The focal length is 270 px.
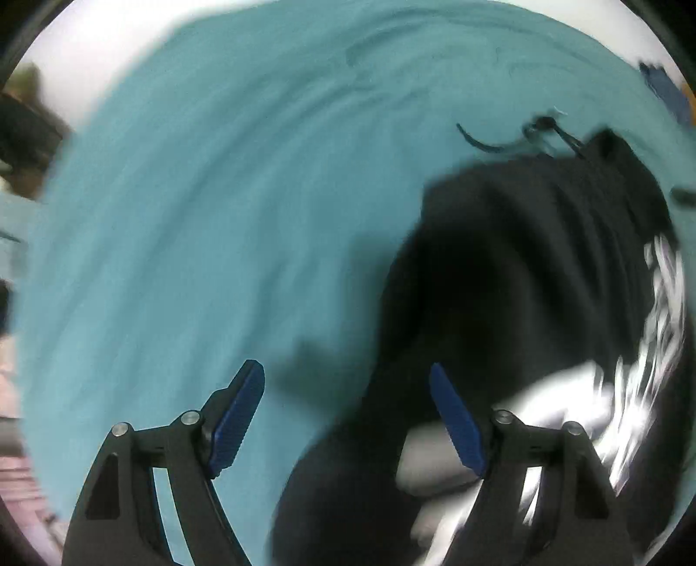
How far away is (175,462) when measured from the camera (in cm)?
4.8

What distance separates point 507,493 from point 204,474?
73mm

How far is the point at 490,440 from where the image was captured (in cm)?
6.3

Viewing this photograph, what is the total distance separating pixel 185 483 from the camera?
0.04 meters

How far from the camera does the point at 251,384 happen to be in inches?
3.59

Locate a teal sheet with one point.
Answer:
(196,218)

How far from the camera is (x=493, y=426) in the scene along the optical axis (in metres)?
0.07

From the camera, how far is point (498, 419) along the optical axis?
68 mm

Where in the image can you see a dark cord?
(483, 144)

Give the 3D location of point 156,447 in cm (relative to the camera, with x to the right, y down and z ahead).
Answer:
(-5.6, 4.6, 5.4)

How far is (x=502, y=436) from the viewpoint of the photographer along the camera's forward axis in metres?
0.06

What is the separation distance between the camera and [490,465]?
0.179 ft

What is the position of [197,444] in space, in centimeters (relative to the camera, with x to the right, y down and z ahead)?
(-4.3, 4.4, 5.9)

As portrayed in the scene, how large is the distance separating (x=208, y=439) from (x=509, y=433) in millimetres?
88
